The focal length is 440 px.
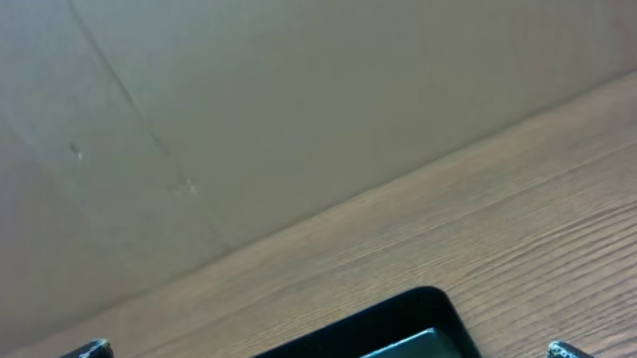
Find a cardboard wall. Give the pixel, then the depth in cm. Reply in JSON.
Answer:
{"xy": [236, 94], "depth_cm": 57.4}

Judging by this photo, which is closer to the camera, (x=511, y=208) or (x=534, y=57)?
(x=511, y=208)

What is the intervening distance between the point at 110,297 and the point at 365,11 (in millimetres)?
554

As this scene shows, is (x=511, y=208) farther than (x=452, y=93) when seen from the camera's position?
No

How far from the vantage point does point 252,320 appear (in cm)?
48.9

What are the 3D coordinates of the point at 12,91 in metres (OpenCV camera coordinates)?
(-0.378, -0.107, 0.555)

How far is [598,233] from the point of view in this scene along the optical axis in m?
0.365

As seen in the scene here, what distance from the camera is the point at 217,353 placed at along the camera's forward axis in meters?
0.463

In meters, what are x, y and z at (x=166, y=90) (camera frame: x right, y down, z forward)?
(-0.191, -0.111, 0.566)

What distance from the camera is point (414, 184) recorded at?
0.605 meters

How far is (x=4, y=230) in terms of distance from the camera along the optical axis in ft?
2.047

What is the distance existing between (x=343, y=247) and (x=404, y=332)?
0.199 metres

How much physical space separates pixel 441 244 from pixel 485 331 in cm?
13.5

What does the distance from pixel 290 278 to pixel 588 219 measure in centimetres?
32.4

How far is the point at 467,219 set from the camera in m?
0.472

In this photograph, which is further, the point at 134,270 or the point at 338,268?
the point at 134,270

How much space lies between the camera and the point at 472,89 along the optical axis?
0.591 m

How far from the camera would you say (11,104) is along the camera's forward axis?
0.561m
